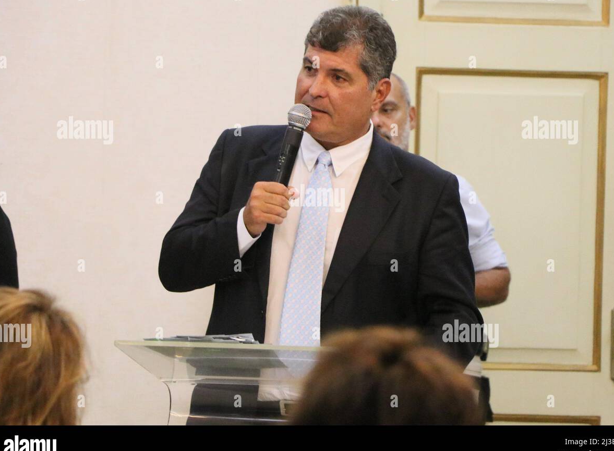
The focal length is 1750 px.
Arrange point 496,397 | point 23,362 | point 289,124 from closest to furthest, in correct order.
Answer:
point 23,362
point 289,124
point 496,397

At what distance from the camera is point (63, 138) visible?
781 centimetres

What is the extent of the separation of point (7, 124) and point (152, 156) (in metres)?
0.66

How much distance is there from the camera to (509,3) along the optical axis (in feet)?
24.8

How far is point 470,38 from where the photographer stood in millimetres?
7538

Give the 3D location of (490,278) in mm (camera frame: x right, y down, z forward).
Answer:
(738, 212, 7024)

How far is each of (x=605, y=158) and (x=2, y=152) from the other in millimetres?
2660

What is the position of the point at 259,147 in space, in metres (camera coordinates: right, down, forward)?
(-0.14, -0.23, 5.23)

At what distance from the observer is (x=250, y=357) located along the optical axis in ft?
10.9

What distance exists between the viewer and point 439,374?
2068 millimetres

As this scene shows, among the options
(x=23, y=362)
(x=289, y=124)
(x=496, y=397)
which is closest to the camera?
(x=23, y=362)

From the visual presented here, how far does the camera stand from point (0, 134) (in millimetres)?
7792

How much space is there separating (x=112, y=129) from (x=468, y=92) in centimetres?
158

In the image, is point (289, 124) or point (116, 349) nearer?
point (289, 124)

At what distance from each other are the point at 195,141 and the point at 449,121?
3.74 ft

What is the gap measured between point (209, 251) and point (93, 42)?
3288 millimetres

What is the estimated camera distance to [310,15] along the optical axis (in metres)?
7.70

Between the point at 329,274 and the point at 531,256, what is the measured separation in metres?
2.92

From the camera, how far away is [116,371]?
7.78 m

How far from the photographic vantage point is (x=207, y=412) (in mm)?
3766

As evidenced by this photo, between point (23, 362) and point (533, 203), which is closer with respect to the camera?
point (23, 362)

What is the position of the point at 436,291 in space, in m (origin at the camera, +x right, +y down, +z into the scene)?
(0.35, 0.18, 4.74)

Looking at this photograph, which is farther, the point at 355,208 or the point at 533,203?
the point at 533,203
